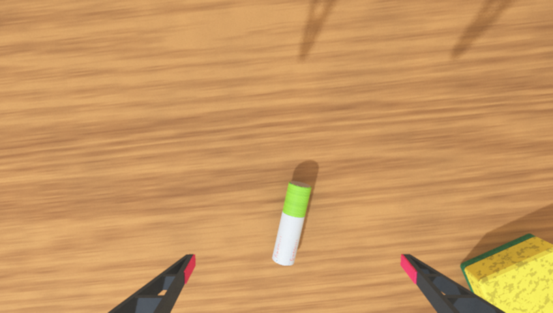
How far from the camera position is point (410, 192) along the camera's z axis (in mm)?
278

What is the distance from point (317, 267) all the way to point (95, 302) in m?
0.194

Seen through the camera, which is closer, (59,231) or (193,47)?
(193,47)

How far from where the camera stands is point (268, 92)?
0.267m

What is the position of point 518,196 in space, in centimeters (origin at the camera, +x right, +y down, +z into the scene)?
(19.9, 3.3, 27.8)

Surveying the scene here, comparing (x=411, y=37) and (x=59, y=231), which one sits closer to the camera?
(x=411, y=37)

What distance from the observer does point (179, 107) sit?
0.269m

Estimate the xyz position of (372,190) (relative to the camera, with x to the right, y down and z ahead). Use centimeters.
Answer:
(7.8, 2.8, 27.8)

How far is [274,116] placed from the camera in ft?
0.883

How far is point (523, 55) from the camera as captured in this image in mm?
262

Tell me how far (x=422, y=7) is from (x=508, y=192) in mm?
164

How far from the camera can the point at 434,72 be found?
0.264m

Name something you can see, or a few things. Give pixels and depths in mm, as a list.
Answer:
- battery (291, 222): 263 mm
- sponge (514, 276): 256 mm

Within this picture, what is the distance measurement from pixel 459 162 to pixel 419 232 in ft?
0.215

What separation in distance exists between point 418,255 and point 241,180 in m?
0.162

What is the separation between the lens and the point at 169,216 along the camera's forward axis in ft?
0.923

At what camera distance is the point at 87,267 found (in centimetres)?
28.8
